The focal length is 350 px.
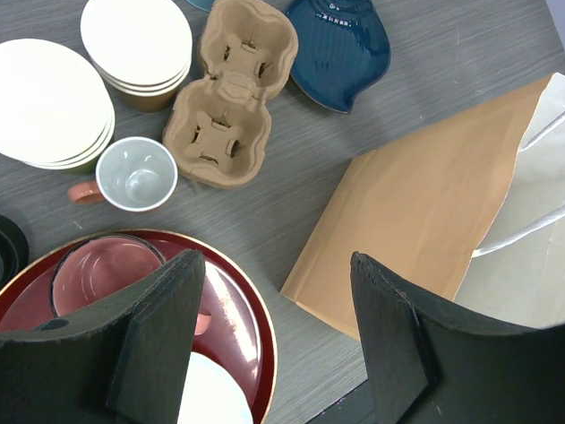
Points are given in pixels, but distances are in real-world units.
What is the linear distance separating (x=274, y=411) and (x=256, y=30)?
1.499 ft

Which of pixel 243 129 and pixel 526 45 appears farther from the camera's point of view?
pixel 526 45

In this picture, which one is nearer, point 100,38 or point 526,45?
point 100,38

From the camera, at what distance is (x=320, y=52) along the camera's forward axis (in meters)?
0.465

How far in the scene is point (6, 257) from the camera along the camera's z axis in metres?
0.323

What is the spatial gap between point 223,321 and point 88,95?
271mm

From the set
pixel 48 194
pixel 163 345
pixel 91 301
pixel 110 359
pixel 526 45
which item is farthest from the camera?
pixel 526 45

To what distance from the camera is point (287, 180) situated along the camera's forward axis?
0.454 metres

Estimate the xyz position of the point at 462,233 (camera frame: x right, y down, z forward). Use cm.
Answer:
(11.3, 1.3, 21.9)

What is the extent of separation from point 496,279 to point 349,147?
247mm

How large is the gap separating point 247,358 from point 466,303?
24.6 centimetres

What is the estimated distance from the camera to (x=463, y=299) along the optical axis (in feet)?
1.118

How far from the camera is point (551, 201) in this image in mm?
310

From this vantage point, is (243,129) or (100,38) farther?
(243,129)

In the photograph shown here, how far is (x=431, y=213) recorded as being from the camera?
25.7 cm

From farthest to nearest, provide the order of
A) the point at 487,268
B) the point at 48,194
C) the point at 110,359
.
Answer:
the point at 48,194, the point at 487,268, the point at 110,359

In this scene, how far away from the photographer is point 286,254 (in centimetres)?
44.5

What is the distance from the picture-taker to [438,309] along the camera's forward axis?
0.083m

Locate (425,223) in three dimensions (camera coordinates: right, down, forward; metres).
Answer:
(0.105, 0.009, 0.256)

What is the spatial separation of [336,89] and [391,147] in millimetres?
131

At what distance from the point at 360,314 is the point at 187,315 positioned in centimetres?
6.2

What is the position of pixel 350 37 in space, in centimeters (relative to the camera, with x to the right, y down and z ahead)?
(9.4, -24.1, 48.4)

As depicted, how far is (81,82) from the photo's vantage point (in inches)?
10.17
